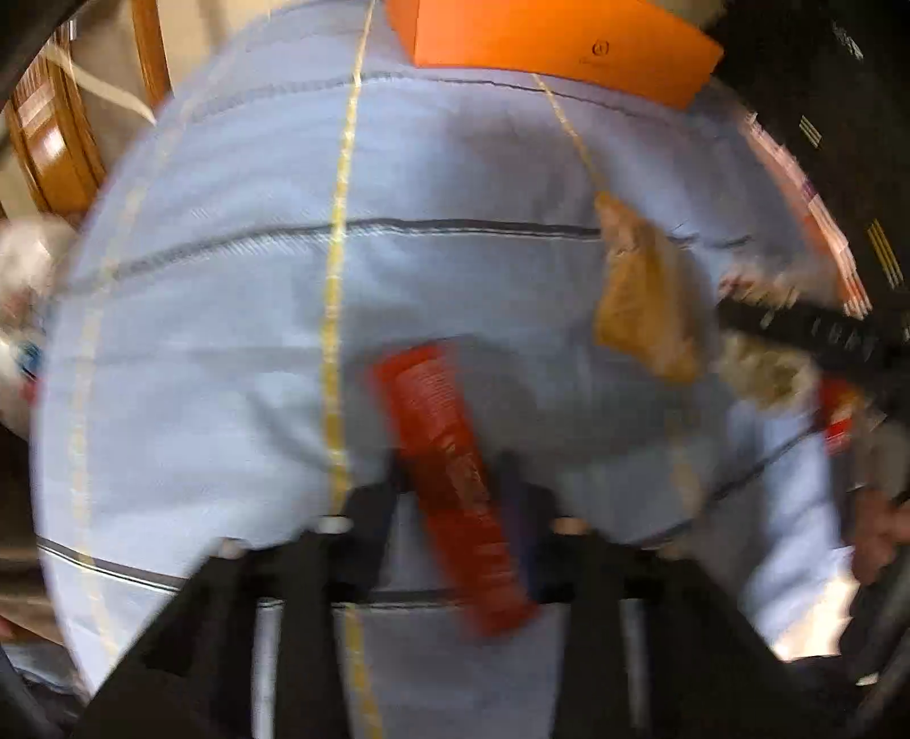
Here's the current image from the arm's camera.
how far away is the long red snack pack from the camera in this shot
Round it. The picture puts the long red snack pack at a depth of 13 cm.
Does a 1 cm opening suffice to grasp the long red snack pack across its width? no
